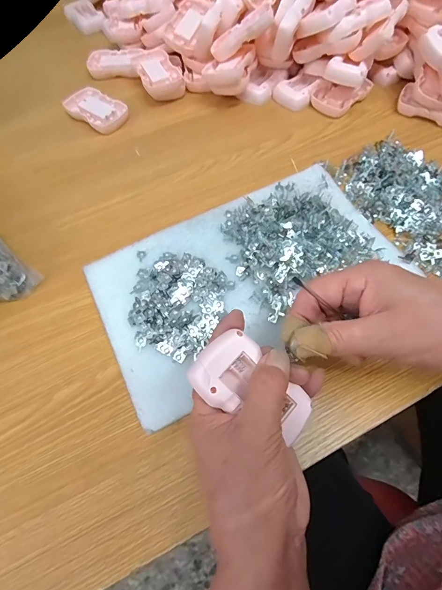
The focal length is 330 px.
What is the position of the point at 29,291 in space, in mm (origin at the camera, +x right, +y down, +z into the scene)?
(-200, -3, 349)

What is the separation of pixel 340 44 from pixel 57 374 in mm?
530

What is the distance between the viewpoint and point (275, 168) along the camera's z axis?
0.432 m

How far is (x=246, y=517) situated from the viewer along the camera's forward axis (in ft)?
0.597

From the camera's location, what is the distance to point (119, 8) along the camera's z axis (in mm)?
550

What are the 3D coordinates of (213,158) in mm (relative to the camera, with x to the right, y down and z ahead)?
(-10, -181, 442)

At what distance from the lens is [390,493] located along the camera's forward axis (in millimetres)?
587

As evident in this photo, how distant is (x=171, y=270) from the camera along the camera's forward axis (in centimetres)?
34.4

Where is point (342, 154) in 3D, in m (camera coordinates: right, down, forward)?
(0.161, -0.186, 0.440)

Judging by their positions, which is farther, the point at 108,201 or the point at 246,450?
the point at 108,201

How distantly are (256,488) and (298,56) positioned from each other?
1.762ft

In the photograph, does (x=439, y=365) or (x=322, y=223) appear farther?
(x=322, y=223)

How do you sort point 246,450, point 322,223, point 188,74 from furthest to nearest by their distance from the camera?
point 188,74 > point 322,223 > point 246,450

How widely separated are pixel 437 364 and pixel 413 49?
0.511m

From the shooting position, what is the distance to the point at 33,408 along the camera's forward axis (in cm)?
30.1

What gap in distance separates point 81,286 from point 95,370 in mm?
96

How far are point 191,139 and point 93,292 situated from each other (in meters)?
0.259

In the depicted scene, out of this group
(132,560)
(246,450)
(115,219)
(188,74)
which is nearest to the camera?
(246,450)

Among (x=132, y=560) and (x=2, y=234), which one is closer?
(x=132, y=560)

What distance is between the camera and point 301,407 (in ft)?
0.758

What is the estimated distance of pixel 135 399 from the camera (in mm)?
290

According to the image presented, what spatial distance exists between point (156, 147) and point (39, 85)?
276 millimetres

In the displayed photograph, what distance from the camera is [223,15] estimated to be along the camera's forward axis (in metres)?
0.468
